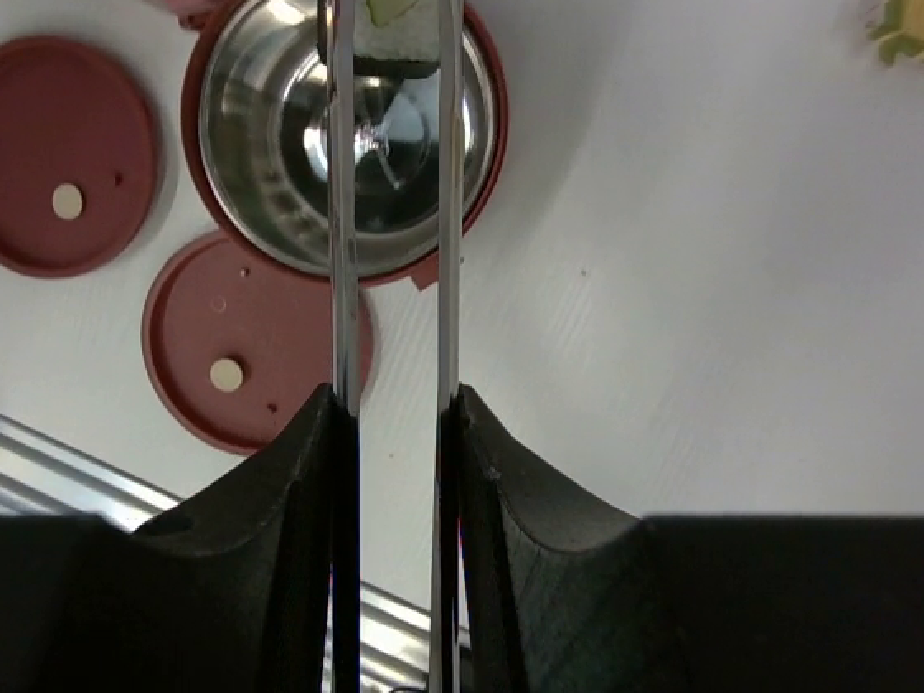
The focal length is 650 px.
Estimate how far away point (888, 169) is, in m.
0.331
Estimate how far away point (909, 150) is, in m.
0.328
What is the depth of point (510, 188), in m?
0.361
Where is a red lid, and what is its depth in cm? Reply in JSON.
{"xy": [48, 142], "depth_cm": 39.0}
